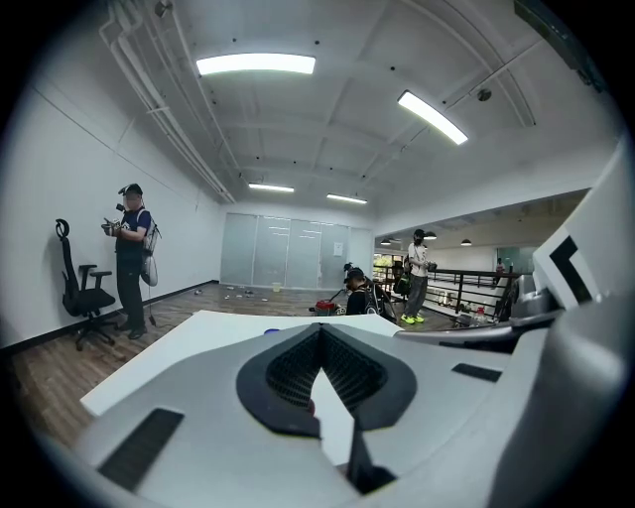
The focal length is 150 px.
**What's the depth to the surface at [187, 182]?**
2.50 m

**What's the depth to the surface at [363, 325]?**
0.61 m

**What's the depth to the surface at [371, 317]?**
0.71 m

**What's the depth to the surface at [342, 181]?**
4.17 m

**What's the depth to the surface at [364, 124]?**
2.36 m

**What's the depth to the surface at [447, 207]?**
2.63 m

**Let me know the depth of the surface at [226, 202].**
4.42 m

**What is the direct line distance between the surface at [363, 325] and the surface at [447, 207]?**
3.60 m

